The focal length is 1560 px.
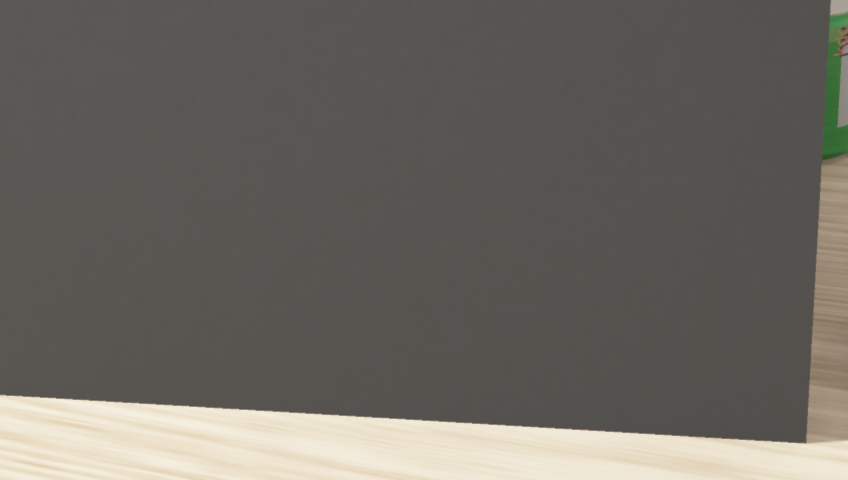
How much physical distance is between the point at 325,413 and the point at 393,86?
158 millimetres

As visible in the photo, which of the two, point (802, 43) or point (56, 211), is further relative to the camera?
point (56, 211)

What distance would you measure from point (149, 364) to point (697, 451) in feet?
0.799

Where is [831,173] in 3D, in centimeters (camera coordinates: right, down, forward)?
(23.9, -3.9, 91.4)

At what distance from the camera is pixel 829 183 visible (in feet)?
2.953

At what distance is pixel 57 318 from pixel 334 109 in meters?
0.170

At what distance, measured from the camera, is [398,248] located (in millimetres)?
648

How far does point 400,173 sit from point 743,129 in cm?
13.8

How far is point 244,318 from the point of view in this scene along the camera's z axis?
678 mm

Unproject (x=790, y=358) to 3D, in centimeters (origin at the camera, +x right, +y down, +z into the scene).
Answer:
(14.9, 4.8, 63.3)

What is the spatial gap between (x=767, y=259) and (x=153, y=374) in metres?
0.275

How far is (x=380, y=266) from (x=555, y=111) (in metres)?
0.103

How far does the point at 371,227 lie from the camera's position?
647mm

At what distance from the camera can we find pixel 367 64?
61.7cm

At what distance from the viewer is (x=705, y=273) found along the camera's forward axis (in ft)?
2.051

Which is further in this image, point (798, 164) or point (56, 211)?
point (56, 211)

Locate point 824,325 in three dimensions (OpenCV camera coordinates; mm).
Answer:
(191, 41, 742)

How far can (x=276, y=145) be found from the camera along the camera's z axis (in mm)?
640

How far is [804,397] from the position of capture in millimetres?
639

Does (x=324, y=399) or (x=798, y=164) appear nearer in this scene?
(x=798, y=164)

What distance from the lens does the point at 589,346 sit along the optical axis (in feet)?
2.130
